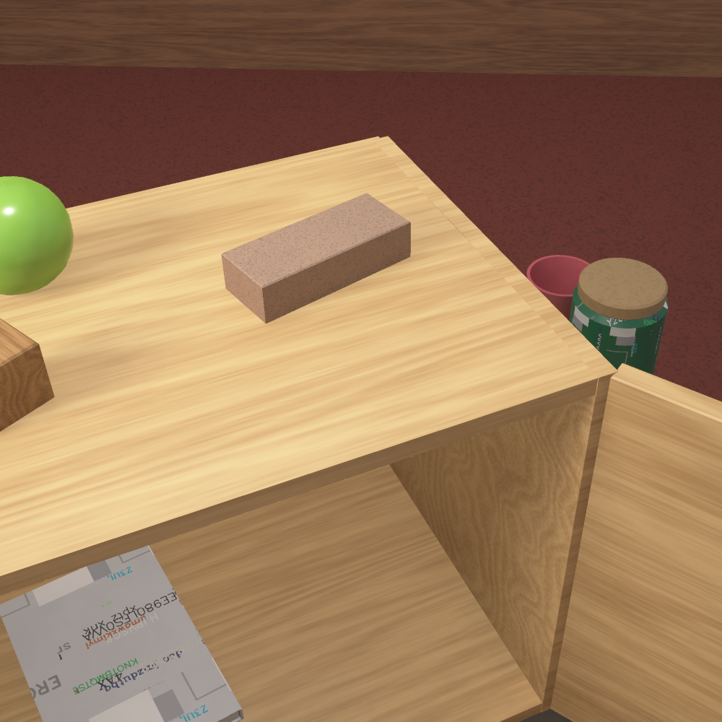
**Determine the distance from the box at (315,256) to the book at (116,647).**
approximately 14.0 in

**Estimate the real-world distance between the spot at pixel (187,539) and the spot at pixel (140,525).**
approximately 15.5 in

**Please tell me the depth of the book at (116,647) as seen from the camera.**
approximately 29.0 in

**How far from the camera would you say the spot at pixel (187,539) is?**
approximately 32.6 in

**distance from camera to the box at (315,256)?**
approximately 21.9 in

